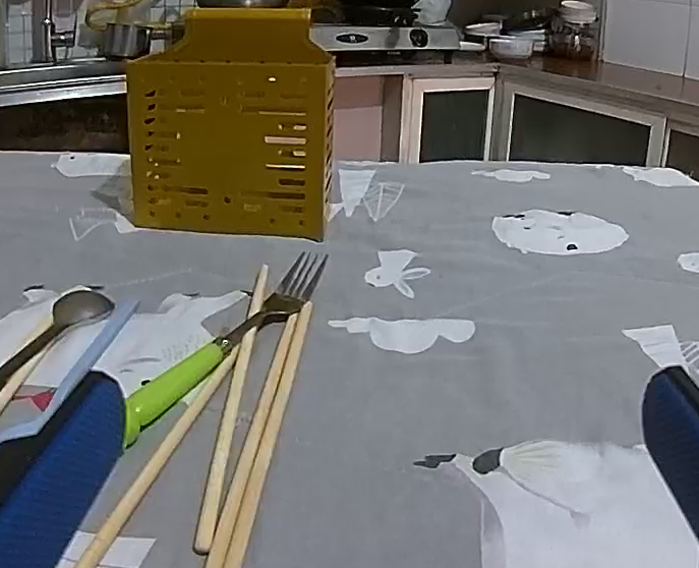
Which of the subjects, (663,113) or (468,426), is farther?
(663,113)

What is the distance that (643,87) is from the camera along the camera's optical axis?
1.364 metres

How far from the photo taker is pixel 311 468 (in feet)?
0.809

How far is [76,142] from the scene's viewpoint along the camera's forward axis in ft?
3.974

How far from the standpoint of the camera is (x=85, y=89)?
1.092 metres

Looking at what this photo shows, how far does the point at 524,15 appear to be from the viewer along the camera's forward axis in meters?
2.066

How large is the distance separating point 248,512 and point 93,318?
0.173 meters

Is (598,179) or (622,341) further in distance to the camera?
(598,179)

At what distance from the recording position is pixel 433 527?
21.8 cm

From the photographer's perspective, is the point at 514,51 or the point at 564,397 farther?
the point at 514,51

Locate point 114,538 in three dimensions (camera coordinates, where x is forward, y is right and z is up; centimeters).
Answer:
(20.3, -8.4, -9.4)

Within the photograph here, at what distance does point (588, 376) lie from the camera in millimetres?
304

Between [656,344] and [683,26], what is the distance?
1.788 m

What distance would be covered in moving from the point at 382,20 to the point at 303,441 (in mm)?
1537

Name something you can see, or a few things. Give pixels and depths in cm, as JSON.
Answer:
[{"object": "green-handled fork", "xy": [211, 356], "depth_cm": 30.0}, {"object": "metal spoon", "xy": [34, 345], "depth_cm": 30.4}, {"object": "yellow slotted utensil holder", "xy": [232, 152], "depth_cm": 44.4}]

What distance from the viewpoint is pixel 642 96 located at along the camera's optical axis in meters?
1.277

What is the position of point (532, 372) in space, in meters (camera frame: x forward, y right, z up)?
(0.310, 0.092, -0.047)

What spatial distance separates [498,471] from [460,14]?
214.1 cm
